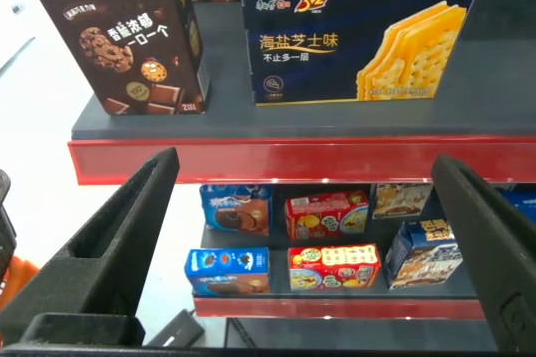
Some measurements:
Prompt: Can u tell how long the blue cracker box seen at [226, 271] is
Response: 0.128 m

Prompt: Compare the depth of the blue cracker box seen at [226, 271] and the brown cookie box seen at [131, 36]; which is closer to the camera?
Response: the brown cookie box

